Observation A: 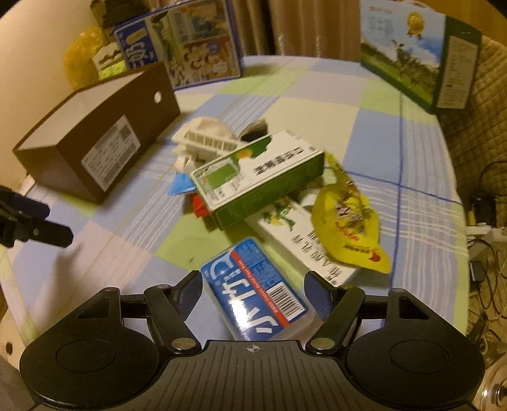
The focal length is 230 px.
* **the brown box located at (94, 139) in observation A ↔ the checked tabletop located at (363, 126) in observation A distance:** 0.389 m.
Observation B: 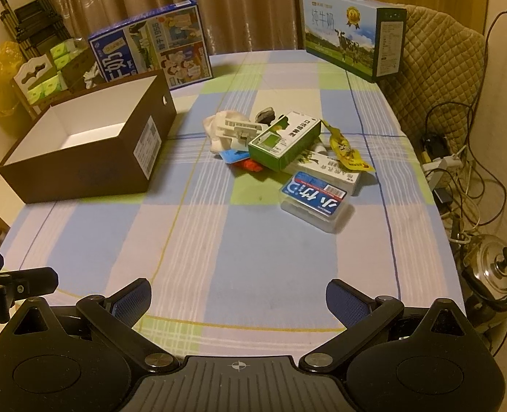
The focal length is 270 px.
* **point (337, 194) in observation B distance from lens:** 0.343 m.
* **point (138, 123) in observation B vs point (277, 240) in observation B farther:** Point (138, 123) in observation B.
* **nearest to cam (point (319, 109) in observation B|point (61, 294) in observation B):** Point (61, 294) in observation B.
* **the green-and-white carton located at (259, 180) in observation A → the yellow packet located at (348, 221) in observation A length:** 0.079 m.
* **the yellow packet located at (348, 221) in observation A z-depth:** 0.179 m.
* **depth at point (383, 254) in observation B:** 0.313 m.
